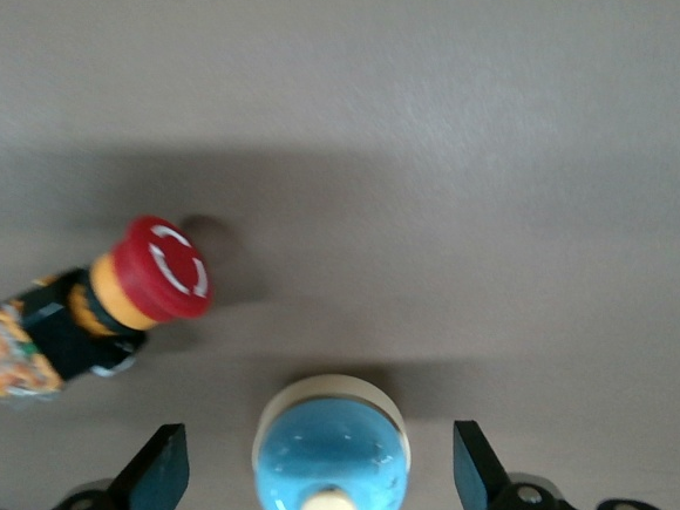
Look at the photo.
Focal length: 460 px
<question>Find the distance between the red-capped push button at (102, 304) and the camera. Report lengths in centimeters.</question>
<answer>Depth: 14.9 cm.</answer>
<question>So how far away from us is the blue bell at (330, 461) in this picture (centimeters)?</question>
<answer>15.3 cm from the camera.</answer>
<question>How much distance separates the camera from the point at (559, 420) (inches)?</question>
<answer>I'd say 7.5 in.</answer>
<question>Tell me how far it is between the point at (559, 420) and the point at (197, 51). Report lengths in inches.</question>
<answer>They're about 8.0 in apart.</answer>
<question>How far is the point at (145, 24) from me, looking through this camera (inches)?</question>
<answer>I'd estimate 6.2 in.</answer>
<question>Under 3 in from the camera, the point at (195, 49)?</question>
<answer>No.</answer>
